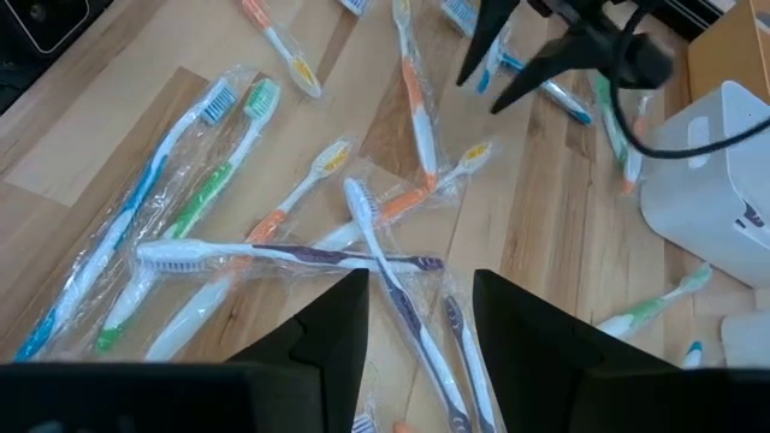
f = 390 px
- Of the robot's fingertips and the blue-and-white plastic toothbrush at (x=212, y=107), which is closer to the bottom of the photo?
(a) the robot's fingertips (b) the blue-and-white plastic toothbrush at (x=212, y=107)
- (a)
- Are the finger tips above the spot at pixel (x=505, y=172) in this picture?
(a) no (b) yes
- (a)
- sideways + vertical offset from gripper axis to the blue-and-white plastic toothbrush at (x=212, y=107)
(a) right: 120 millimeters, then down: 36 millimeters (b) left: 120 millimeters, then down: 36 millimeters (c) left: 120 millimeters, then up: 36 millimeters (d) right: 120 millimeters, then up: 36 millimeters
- (c)
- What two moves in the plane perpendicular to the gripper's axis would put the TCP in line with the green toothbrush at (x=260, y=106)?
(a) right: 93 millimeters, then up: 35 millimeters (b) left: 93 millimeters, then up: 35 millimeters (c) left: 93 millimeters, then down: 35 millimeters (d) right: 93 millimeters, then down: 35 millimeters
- (b)
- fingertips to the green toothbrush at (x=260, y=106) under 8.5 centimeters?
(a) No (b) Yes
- (a)
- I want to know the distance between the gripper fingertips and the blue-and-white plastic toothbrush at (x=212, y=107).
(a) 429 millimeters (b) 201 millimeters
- (b)
